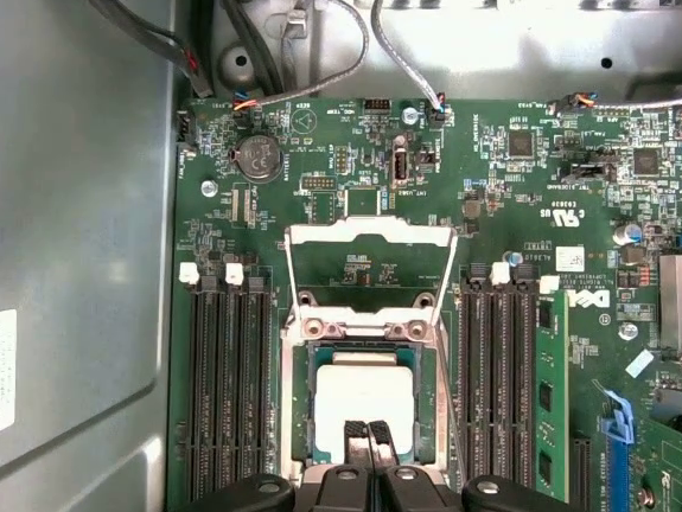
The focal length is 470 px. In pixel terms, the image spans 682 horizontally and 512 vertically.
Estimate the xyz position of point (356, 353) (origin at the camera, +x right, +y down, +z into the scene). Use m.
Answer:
(0.007, 0.044, 0.211)

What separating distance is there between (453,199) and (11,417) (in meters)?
0.184

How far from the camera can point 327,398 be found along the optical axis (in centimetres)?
20.8

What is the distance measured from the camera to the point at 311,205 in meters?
0.221

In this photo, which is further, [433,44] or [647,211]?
[433,44]

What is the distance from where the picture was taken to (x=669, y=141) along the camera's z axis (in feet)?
0.719

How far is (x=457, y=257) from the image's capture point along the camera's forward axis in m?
0.219

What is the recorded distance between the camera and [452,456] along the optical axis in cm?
21.4

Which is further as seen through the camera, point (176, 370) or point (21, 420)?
point (176, 370)

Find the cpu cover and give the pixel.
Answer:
[369,232]

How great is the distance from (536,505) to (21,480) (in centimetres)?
12.8

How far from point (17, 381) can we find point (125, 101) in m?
0.108

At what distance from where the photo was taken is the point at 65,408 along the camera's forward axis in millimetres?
143

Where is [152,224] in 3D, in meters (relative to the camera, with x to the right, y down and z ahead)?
(-0.083, -0.014, 0.204)

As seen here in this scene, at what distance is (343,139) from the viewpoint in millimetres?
223

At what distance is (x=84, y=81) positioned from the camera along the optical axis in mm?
150

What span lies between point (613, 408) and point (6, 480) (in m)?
0.232

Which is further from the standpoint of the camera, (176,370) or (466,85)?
(466,85)
